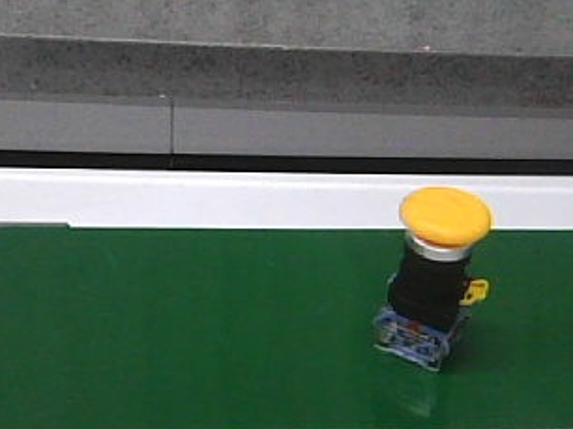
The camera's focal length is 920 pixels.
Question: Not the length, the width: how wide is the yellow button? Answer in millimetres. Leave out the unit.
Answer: 38

